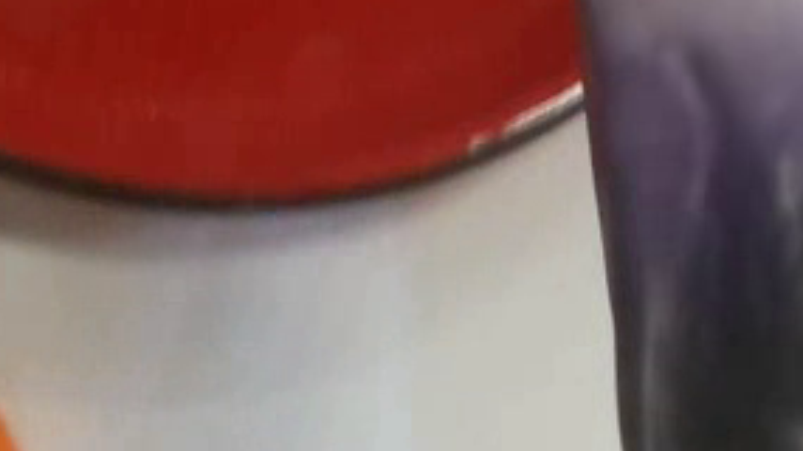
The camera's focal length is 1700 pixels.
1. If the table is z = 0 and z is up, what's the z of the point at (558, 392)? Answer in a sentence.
Measured up from the table, the point at (558, 392) is at 0.0 centimeters.
